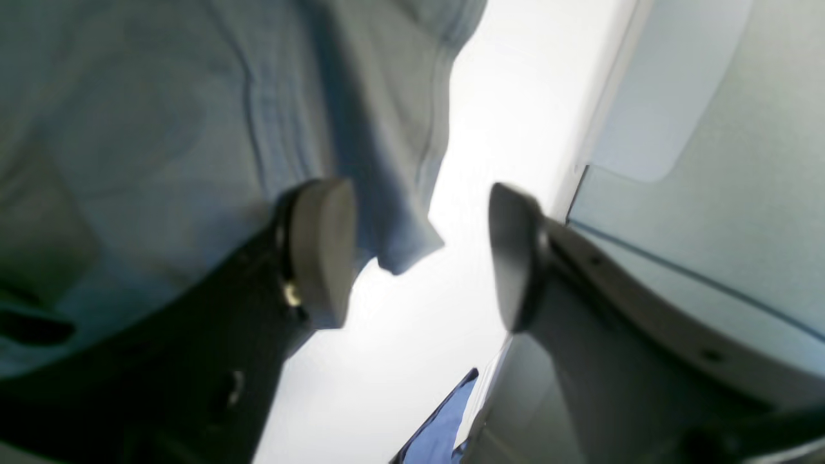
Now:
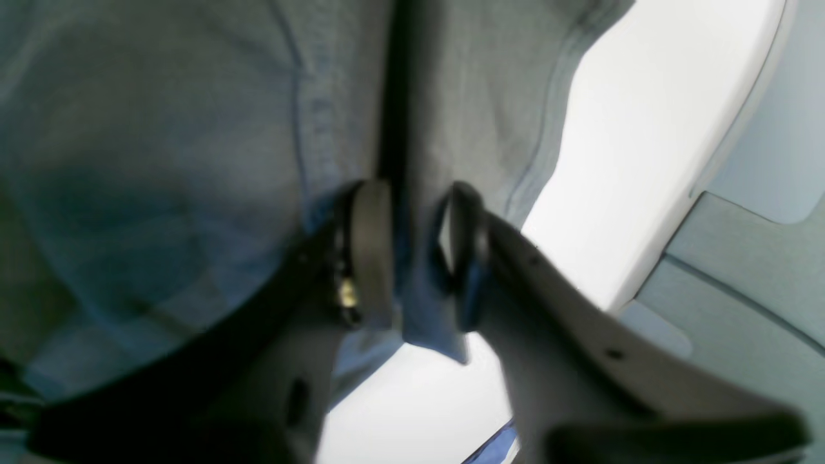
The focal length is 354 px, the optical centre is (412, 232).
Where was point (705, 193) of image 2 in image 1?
[588, 166]
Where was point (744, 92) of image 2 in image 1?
[599, 81]
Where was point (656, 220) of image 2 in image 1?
[552, 191]
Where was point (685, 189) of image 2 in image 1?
[571, 164]
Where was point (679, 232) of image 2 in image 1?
[575, 201]
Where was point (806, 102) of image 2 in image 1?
[647, 85]
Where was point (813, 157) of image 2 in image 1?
[658, 128]
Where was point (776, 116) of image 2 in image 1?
[629, 98]
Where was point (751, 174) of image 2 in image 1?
[618, 146]
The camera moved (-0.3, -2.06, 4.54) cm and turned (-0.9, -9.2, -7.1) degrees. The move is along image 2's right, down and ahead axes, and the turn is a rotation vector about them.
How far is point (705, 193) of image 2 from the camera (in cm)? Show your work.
Same point in image 1: (588, 166)
Lens distortion: small
Corrected for the turn = (588, 166) rotated by (0.9, 9.2, 7.1) degrees = (675, 182)
Disparity in x = 675 - 705 = -30 px
Pixels from centre = 675 - 412 = 263 px
Depth = (focal length × move right - pixels from centre × move ahead) / disparity = (354 × (-0.3) - 263 × 4.54) / (-30) = (-106.2 - 1194.02) / (-30) = -1300.22 / (-30) = 43.3 cm
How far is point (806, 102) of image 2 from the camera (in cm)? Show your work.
Same point in image 1: (647, 85)
Lens distortion: too large to triangulate
Estimated depth ≈ 33.2 cm
